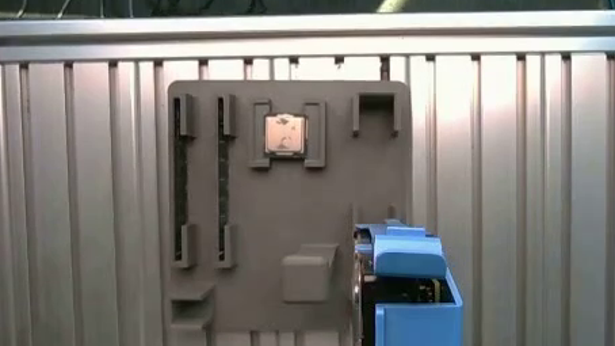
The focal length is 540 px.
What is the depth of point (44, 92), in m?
0.46
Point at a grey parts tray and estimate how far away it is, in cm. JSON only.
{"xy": [279, 164], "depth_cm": 46.0}
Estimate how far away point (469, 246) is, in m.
0.47
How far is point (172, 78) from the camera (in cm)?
46.3
